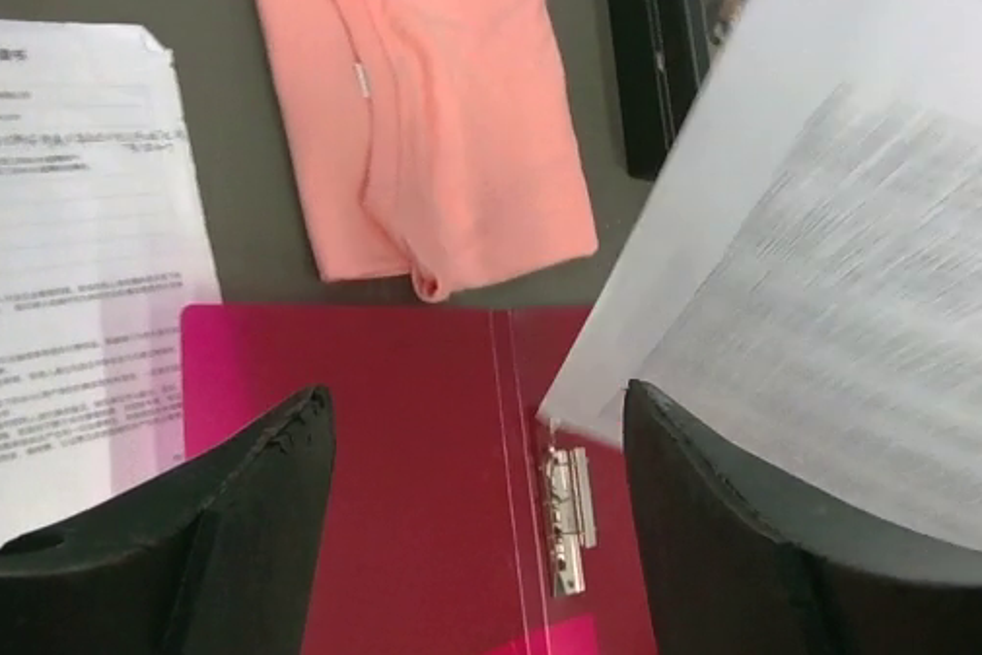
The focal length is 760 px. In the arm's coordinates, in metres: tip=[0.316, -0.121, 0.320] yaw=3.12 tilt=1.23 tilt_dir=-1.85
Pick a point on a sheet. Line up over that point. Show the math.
Sheet: at (26, 247)
Spot straight below the gripper: (133, 468)
Error right in the picture ≈ -0.063 m
Error up in the picture ≈ 0.105 m
Picture right, in the arm's axes = (cos(yaw), sin(yaw)) = (cos(3.12), sin(3.12)) = (-1.000, 0.022)
Picture up, in the arm's axes = (-sin(yaw), cos(yaw)) = (-0.022, -1.000)
Move = error right · picture right + error up · picture up = -0.063 · (-1.000, 0.022) + 0.105 · (-0.022, -1.000) = (0.061, -0.106) m
Target = tip + move = (0.316, -0.121) + (0.061, -0.106) = (0.377, -0.227) m
Distance to move = √(0.061² + (-0.106)²) = 0.122 m
Lined up already (within 0.02 m)? 0.122 ≥ 0.02, so no
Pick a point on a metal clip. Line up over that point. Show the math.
Metal clip: at (566, 475)
Spot straight below the gripper: (133, 468)
Error right in the picture ≈ 0.294 m
Error up in the picture ≈ 0.006 m
Picture right, in the arm's axes = (cos(yaw), sin(yaw)) = (cos(3.12), sin(3.12)) = (-1.000, 0.022)
Picture up, in the arm's axes = (-sin(yaw), cos(yaw)) = (-0.022, -1.000)
Move = error right · picture right + error up · picture up = 0.294 · (-1.000, 0.022) + 0.006 · (-0.022, -1.000) = (-0.294, 0.000) m
Target = tip + move = (0.316, -0.121) + (-0.294, 0.000) = (0.022, -0.121) m
Distance to move = √((-0.294)² + 0.000²) = 0.294 m
Lined up already (within 0.02 m)? 0.294 ≥ 0.02, so no
